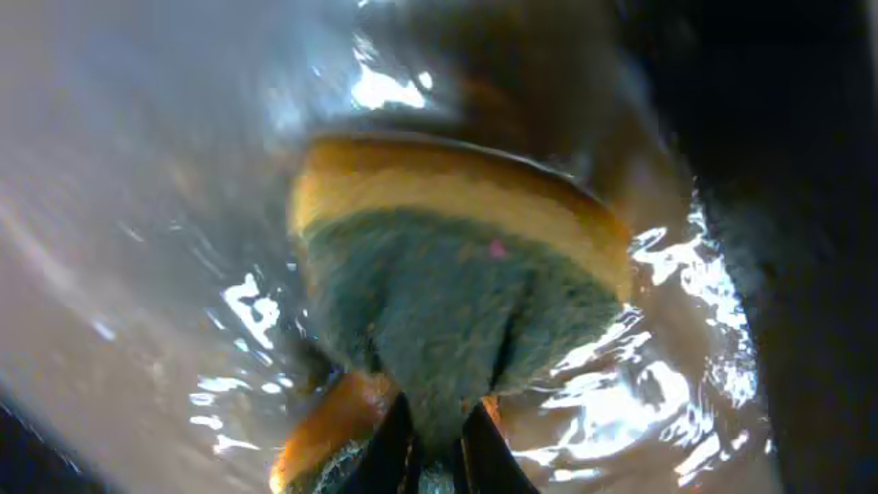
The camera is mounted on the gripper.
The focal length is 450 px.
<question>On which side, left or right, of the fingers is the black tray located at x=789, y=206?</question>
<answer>Right</answer>
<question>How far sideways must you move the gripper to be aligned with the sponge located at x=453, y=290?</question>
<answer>0.4 cm right</answer>
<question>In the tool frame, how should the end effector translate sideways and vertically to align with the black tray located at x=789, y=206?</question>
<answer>6.6 cm right, then 4.4 cm up</answer>
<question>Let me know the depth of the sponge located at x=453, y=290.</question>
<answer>Approx. 8.5 cm</answer>
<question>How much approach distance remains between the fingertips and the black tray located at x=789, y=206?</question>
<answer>Approx. 0.6 cm</answer>
